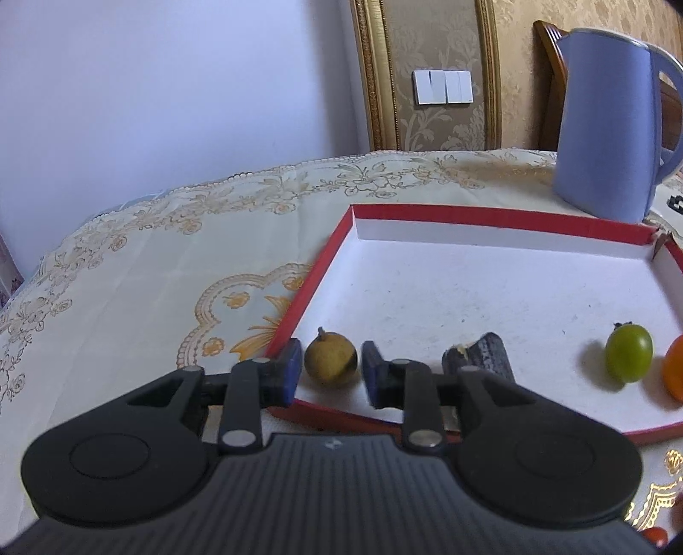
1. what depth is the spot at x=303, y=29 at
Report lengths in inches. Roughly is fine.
Depth: 24 inches.
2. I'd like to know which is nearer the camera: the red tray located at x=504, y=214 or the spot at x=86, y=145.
The red tray located at x=504, y=214 is closer.
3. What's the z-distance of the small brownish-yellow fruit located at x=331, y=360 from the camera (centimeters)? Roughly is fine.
About 15 centimeters.
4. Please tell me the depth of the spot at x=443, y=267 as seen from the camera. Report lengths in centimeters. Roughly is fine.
About 24 centimeters from the camera.
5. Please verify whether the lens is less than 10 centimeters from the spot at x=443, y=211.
no
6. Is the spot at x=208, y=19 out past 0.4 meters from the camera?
yes
